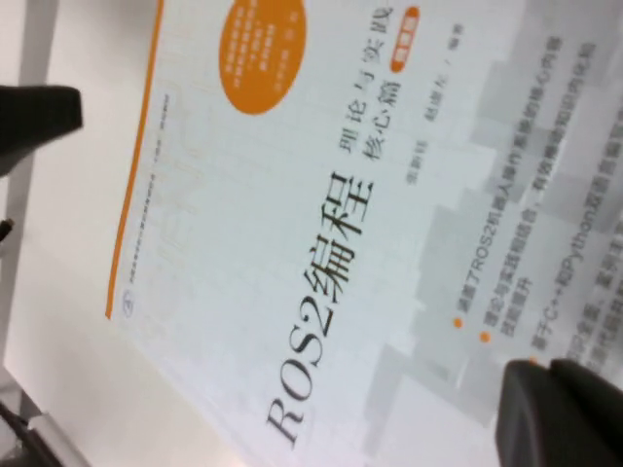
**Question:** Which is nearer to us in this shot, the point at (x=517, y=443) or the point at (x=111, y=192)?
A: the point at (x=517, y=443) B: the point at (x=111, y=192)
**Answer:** A

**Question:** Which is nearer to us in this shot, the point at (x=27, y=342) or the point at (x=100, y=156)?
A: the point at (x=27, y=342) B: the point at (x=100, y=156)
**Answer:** B

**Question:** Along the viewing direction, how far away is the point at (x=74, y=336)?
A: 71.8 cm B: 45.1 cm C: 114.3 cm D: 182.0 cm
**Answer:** B

